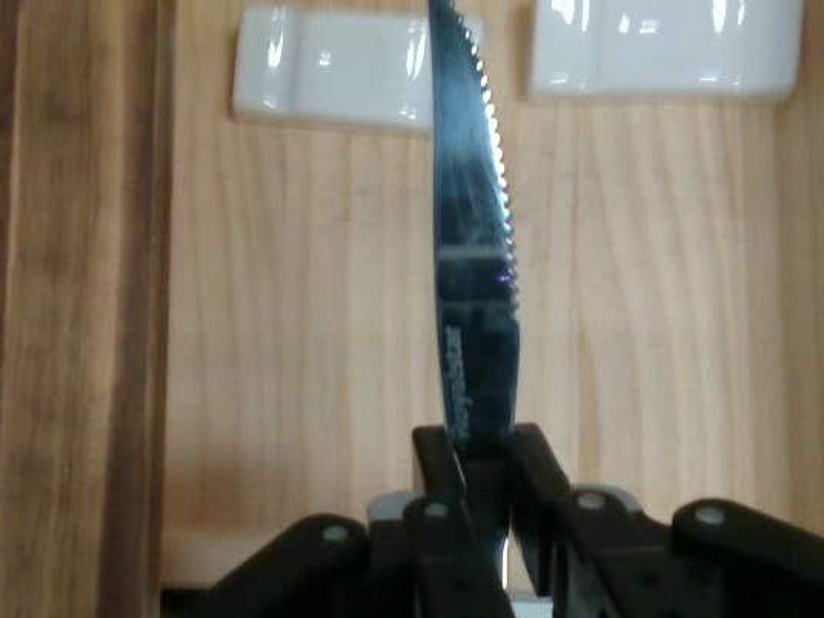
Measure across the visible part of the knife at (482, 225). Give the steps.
True span ~ 1.4 cm
Edges: (434, 227), (509, 224)
Apparent span = sqrt((509 - 434)**2 + (227 - 224)**2) = 75 px
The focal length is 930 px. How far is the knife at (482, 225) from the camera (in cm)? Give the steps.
Distance from the camera = focal length * true span / apparent span = 930 * 1.4 / 75 = 17.4 cm
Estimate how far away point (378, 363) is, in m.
0.394
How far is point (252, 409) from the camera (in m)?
0.396
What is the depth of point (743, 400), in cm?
37.8
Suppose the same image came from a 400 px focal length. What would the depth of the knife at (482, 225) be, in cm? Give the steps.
Distance from the camera = focal length * true span / apparent span = 400 * 1.4 / 75 = 7.5 cm
